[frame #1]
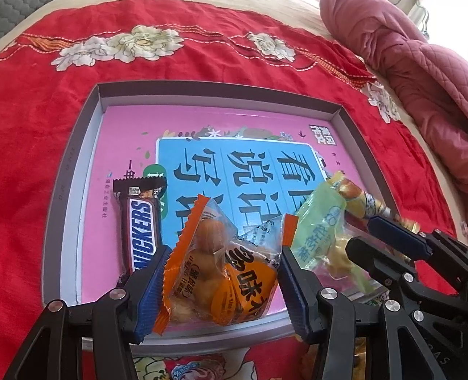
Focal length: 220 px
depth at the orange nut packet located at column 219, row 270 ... 9.8 cm
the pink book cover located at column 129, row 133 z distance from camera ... 18.9 cm
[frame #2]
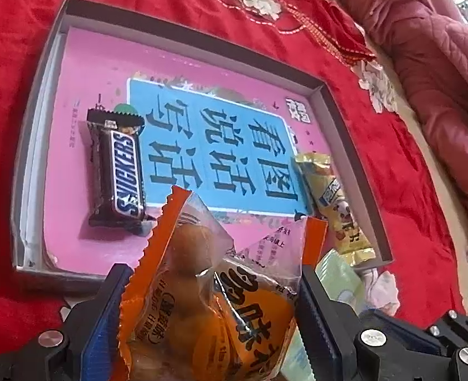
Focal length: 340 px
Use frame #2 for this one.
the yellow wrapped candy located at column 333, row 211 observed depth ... 28.6 cm
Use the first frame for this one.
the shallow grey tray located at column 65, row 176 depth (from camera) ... 13.1 cm
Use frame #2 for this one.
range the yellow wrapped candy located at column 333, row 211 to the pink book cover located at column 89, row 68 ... 23.2 cm
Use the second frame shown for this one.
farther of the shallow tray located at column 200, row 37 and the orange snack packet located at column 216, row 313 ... the shallow tray
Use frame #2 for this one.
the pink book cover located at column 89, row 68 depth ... 23.8 cm
